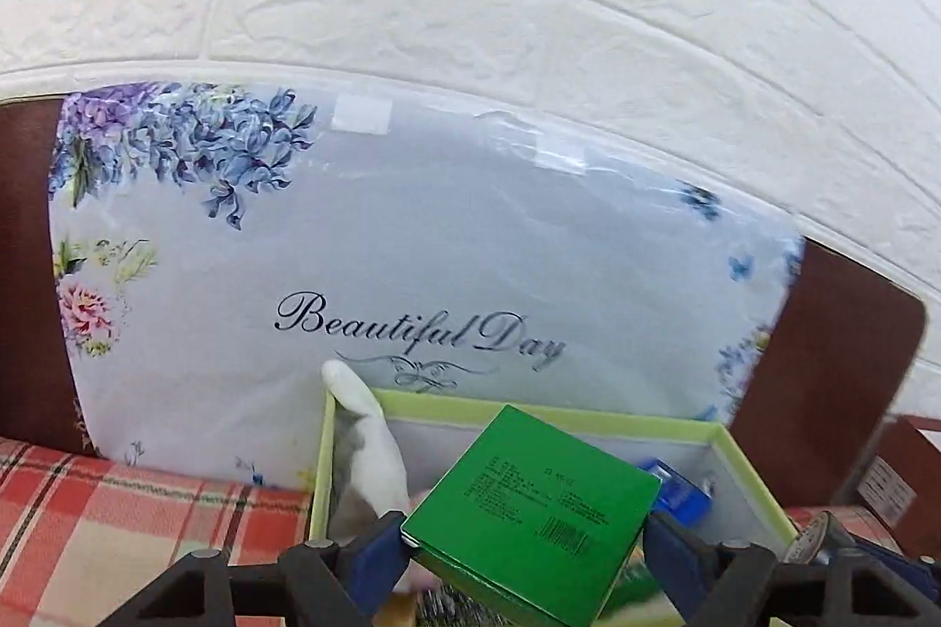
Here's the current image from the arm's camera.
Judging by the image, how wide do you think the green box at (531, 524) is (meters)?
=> Roughly 0.058 meters.
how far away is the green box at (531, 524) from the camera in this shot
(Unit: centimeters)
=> Close to 14.5 centimeters.
